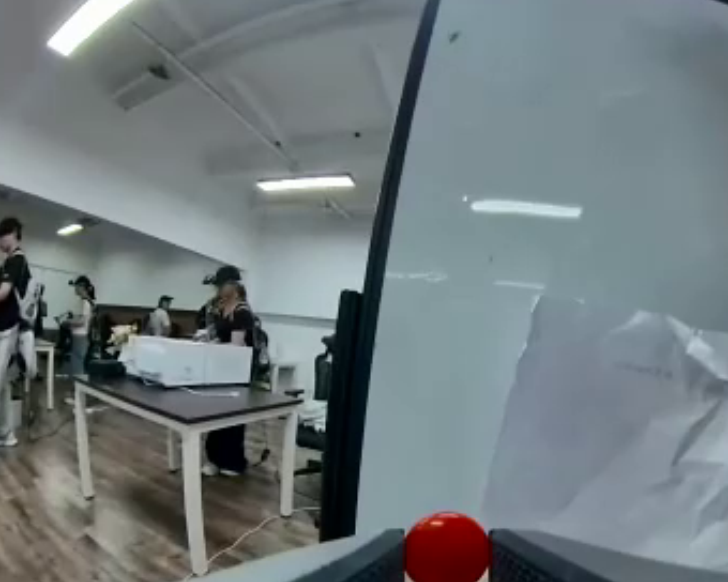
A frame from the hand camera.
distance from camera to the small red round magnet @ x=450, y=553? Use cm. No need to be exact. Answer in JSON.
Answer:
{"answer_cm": 8}
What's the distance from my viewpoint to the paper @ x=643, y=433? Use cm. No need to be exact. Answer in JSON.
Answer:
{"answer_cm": 19}
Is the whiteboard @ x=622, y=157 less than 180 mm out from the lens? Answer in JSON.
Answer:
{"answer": false}
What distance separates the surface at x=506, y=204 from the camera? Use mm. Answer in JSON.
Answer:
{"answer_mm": 310}
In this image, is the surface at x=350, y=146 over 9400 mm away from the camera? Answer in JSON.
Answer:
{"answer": false}
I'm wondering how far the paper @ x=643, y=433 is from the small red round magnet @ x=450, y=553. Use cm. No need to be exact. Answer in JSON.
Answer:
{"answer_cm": 25}
